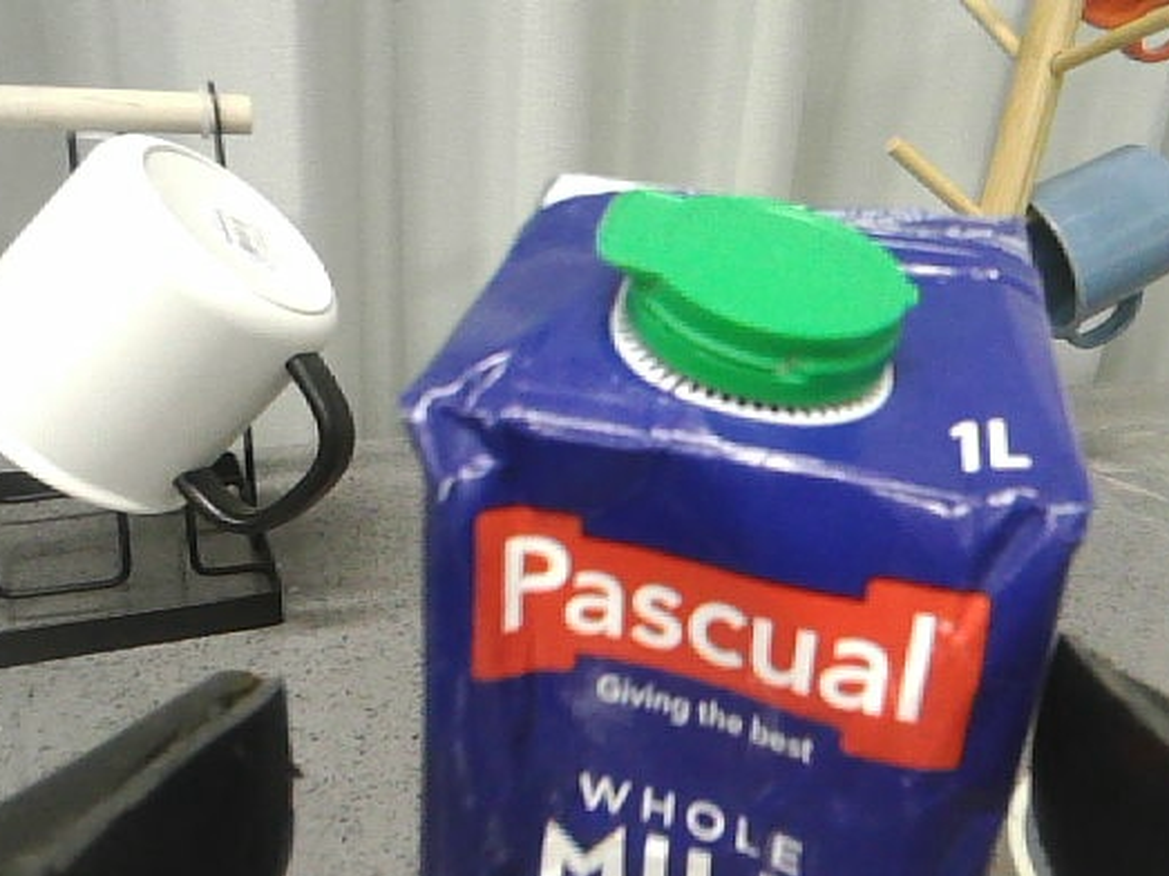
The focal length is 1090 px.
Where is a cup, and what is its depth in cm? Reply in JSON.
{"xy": [155, 307], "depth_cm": 31.1}
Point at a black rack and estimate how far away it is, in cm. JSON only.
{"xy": [79, 579], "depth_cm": 40.6}
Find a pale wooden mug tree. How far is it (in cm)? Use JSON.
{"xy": [1044, 50], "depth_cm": 45.4}
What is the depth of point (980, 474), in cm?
8.6
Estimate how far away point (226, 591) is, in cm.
41.1
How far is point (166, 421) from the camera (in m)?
0.34
